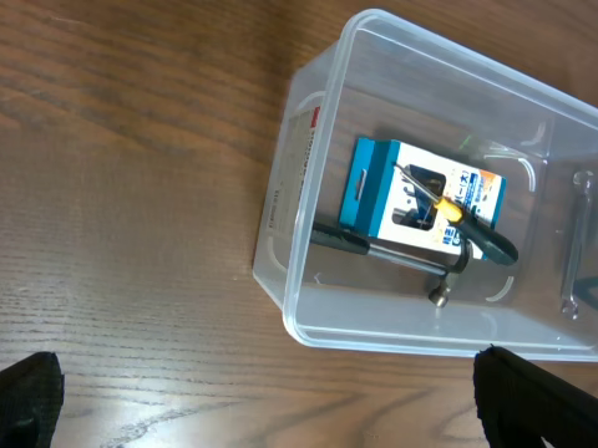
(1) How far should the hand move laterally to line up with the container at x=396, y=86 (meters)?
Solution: Looks like 0.090 m right.
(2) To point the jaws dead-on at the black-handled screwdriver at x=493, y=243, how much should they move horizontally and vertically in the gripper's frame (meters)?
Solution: Move 0.177 m right and 0.090 m down.
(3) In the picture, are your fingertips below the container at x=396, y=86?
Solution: Yes.
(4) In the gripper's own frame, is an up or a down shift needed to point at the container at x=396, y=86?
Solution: You'd move up.
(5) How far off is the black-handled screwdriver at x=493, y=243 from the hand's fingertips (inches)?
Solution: About 11.8 in straight-line.
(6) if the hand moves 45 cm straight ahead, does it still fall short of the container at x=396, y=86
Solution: No.
